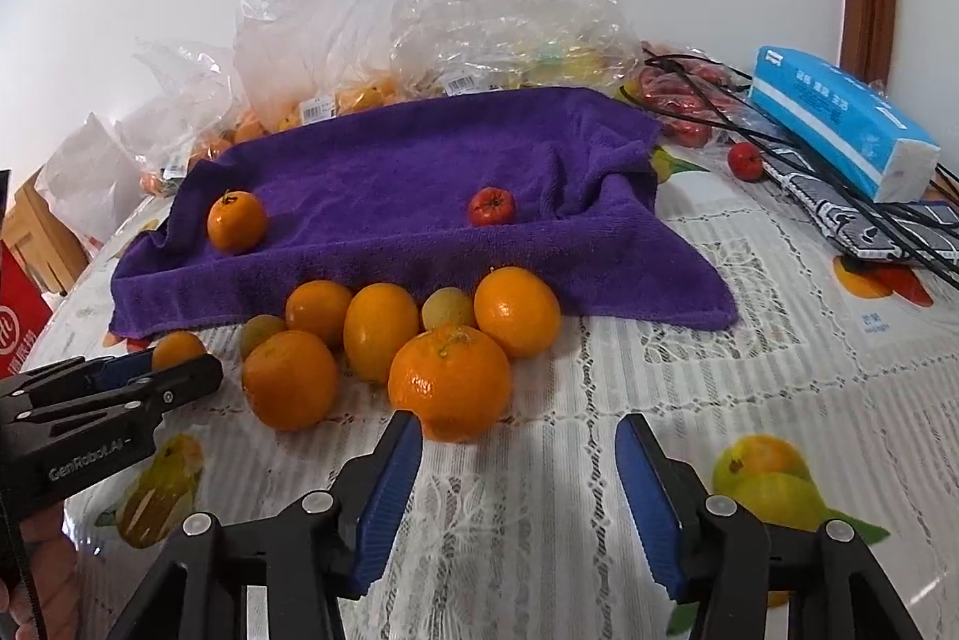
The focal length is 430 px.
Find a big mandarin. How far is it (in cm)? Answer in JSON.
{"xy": [449, 374], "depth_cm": 13.3}
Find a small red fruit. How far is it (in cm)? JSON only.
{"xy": [492, 208], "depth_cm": 21.0}
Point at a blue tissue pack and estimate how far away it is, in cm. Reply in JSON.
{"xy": [856, 134], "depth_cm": 20.0}
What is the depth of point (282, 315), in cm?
19.3
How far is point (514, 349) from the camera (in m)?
0.157
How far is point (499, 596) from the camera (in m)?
0.105
